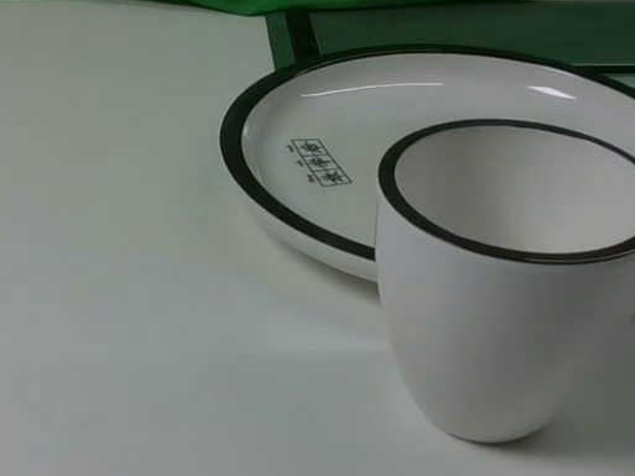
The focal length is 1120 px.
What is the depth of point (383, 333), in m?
0.37
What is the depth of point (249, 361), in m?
0.35
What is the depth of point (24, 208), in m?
0.42
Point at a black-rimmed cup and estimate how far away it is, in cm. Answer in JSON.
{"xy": [526, 213], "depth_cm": 33.0}
